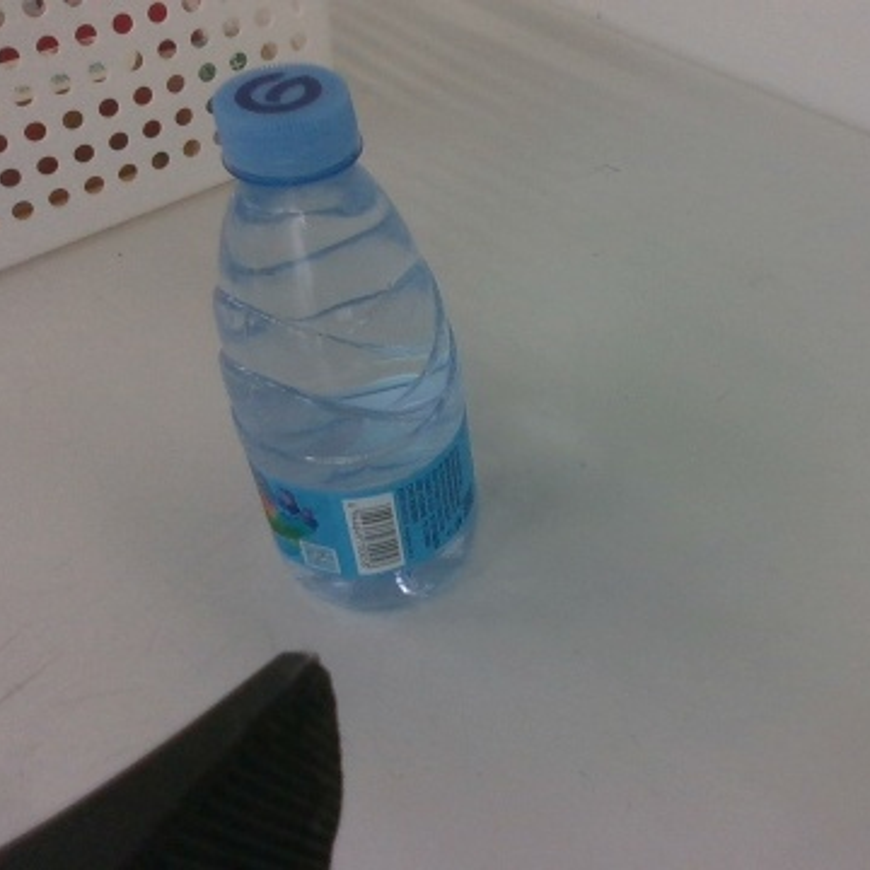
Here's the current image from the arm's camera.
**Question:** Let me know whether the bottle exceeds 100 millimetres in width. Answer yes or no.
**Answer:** No

